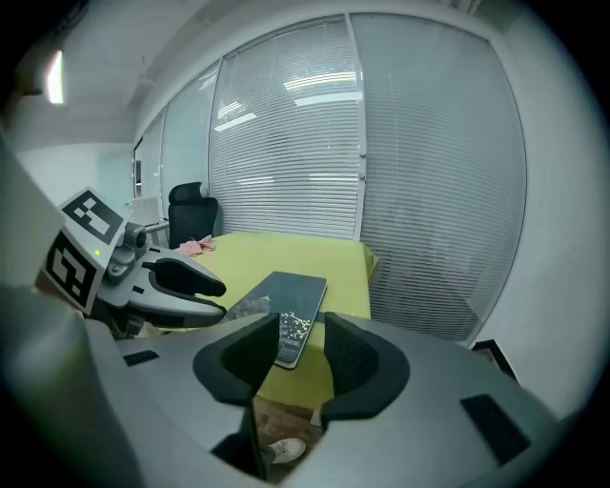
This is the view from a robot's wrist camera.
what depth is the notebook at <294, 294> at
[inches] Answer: about 10.5 inches
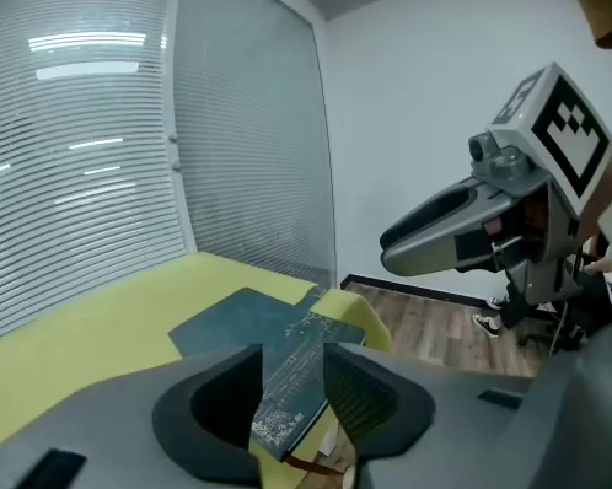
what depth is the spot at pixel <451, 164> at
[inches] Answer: about 41.0 inches
